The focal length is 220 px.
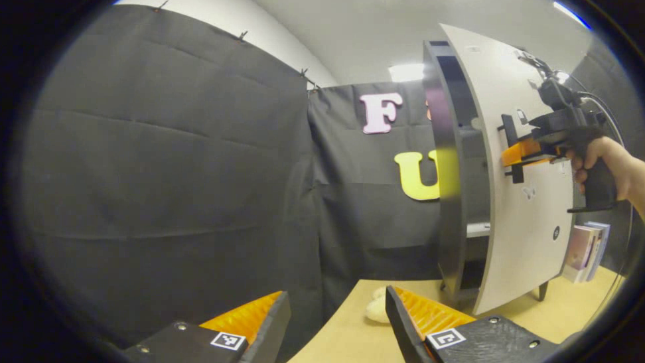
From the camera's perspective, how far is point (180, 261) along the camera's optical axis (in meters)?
0.53

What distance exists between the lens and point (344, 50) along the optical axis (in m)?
2.52

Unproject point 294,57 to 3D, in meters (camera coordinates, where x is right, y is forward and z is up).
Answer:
(-0.334, 2.062, 1.636)

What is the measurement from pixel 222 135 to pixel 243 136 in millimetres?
122

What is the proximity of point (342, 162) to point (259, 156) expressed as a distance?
20.79 inches

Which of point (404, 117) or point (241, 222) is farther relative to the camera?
point (404, 117)

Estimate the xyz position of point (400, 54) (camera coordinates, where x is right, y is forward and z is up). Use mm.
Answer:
(1141, 2465, 2142)

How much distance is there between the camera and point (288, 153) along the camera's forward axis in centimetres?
115.4

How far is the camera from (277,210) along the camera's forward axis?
99.2 centimetres

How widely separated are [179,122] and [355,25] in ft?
8.30

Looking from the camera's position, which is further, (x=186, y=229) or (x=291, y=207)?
(x=291, y=207)

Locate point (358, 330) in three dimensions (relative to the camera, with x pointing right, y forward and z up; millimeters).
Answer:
(98, 467, -496)

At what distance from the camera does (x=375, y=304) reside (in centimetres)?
53.8

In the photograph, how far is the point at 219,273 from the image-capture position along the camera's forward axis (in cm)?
64.9

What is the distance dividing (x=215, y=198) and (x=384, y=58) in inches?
126.27

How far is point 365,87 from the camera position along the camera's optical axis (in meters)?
1.44

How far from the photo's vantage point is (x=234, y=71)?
0.85 meters

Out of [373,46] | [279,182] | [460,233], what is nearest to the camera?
[460,233]

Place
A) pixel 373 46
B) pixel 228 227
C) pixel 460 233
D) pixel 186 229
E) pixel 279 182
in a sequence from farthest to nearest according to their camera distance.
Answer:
pixel 373 46, pixel 279 182, pixel 228 227, pixel 186 229, pixel 460 233

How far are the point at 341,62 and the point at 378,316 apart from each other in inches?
137.48

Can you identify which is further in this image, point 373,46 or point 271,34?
point 373,46

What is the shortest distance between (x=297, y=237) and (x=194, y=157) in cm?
68.3

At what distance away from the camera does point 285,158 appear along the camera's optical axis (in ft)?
3.68
